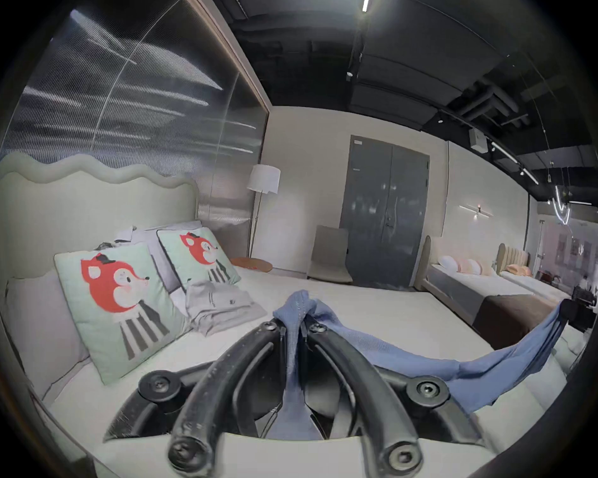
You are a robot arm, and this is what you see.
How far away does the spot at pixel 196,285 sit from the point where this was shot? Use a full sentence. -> The spot at pixel 196,285 is at a depth of 67cm.
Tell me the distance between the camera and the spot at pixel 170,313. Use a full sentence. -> The z-distance from the camera to the spot at pixel 170,313 is 48cm.
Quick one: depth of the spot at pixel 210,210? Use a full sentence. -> The range from the camera to the spot at pixel 210,210 is 160cm.
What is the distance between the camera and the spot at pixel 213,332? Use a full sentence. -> Judging by eye, the spot at pixel 213,332 is 56cm from the camera.
